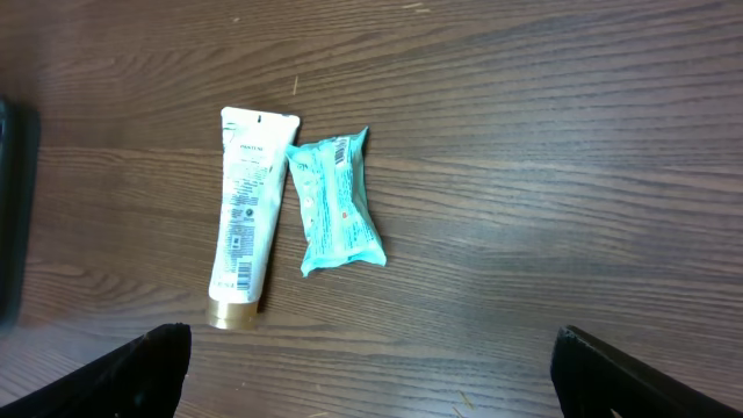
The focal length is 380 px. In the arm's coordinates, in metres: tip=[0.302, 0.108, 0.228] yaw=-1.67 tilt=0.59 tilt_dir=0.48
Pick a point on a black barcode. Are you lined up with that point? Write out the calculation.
Black barcode: at (244, 266)
Going straight down, the gripper lands at: (466, 263)
Gap right in the image ≈ -0.193 m
Gap up in the image ≈ -0.006 m
Image right, in the arm's axes = (cos(yaw), sin(yaw)) = (cos(-1.67), sin(-1.67)) = (-0.099, -0.995)
Image up, in the arm's axes = (-sin(yaw), cos(yaw)) = (0.995, -0.099)
Move = gap right × image right + gap up × image up = -0.193 × (-0.099, -0.995) + (-0.006) × (0.995, -0.099) = (0.013, 0.193) m
New position = tip + move = (0.302, 0.108) + (0.013, 0.193) = (0.315, 0.301) m
Length of the move = √(0.013² + 0.193²) = 0.193 m
Lined up (within 0.02 m)? 0.193 ≥ 0.02, so no
